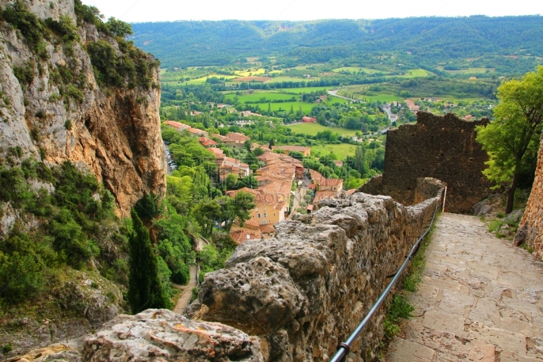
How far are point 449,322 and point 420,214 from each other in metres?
3.26

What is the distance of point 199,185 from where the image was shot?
54.8m

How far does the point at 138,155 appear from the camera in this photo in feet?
105

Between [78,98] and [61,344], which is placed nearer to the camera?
[61,344]

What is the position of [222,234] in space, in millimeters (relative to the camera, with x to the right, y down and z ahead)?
(-4910, 5425, 42969)

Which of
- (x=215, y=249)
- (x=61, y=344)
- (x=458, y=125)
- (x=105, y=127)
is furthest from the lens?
(x=215, y=249)

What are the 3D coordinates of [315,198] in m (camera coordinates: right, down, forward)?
(5.25, 2.12, 50.91)

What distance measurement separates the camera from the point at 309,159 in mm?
72562

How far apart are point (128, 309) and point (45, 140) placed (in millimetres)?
9553

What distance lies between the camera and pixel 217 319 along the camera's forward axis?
8.04ft

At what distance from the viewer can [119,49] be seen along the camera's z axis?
1165 inches

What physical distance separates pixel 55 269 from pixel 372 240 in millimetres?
19260

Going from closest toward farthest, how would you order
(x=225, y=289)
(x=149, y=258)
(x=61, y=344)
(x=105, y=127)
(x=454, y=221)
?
(x=225, y=289), (x=61, y=344), (x=454, y=221), (x=149, y=258), (x=105, y=127)

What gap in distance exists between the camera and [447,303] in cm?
517

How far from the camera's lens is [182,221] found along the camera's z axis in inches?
1452

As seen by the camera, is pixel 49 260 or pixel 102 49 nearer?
pixel 49 260

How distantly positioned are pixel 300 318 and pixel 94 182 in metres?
24.5

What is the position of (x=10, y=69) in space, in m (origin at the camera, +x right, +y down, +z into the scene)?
(-11.84, -5.05, 19.27)

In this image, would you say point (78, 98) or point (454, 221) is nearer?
point (454, 221)

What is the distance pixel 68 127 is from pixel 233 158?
47999 millimetres

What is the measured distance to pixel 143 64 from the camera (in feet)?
101

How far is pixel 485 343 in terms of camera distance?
13.8 feet

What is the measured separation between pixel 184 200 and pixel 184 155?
64.6 ft
